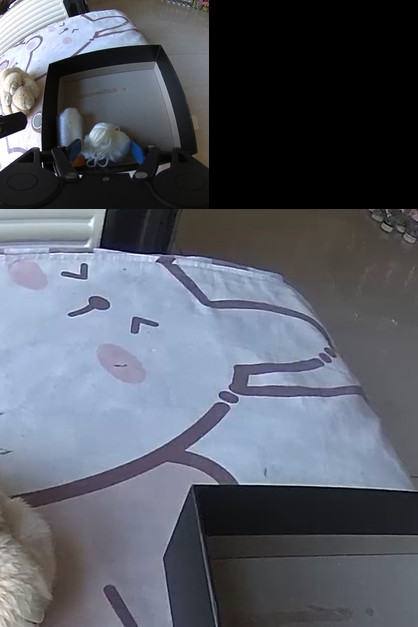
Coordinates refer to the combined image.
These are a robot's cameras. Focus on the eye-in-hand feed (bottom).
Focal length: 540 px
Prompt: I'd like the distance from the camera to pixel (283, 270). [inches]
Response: about 38.3 in

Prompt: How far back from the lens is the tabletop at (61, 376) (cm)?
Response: about 37.8 cm

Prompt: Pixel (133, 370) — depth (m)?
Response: about 0.399 m

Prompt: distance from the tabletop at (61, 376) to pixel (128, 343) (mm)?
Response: about 66 mm

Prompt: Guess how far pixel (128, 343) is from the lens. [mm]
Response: about 421 mm

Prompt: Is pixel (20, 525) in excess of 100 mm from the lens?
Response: yes

